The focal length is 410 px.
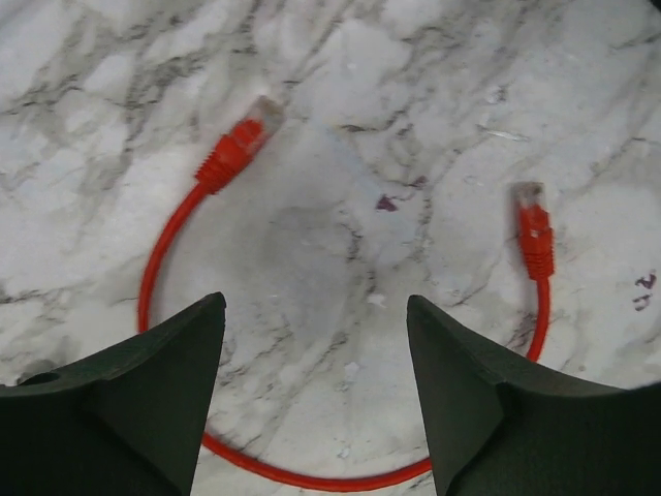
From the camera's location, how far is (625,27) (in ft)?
0.52

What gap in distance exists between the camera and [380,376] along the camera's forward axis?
0.21 meters

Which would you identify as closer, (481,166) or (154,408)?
(154,408)

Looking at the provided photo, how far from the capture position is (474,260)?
0.617ft

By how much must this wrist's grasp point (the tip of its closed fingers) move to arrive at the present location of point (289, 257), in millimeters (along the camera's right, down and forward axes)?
(-13, -17, 34)

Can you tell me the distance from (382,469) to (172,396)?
0.560 ft

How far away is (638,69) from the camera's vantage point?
6.40 inches

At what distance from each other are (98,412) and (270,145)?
12.1 centimetres

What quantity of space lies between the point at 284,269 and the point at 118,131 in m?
0.09

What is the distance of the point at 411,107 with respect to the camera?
0.16 meters

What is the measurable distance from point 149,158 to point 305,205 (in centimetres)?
6.7

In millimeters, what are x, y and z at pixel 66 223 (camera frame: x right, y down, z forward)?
(-115, -13, 173)

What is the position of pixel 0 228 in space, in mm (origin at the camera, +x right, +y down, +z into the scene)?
(-143, -10, 172)

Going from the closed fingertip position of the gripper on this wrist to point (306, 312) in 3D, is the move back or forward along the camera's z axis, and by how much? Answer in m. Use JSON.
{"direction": "forward", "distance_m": 0.044}

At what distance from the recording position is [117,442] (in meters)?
0.07

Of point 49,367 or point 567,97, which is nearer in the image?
point 567,97

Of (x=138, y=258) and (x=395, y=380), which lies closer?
(x=138, y=258)

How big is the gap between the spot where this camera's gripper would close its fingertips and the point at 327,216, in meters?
0.04

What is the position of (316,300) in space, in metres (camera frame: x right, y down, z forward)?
(-0.008, 0.022, 0.191)

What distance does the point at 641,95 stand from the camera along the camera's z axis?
16.6 centimetres

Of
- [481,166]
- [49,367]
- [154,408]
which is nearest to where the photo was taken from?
[154,408]

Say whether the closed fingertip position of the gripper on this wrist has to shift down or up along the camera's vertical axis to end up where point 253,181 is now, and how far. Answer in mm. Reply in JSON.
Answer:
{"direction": "up", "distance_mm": 49}

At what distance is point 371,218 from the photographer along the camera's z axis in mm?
179

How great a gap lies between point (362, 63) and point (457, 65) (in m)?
0.04

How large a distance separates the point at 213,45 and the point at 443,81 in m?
0.09

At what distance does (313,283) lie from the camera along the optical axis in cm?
18.8

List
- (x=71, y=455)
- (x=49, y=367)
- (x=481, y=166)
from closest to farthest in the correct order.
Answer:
(x=71, y=455) < (x=481, y=166) < (x=49, y=367)
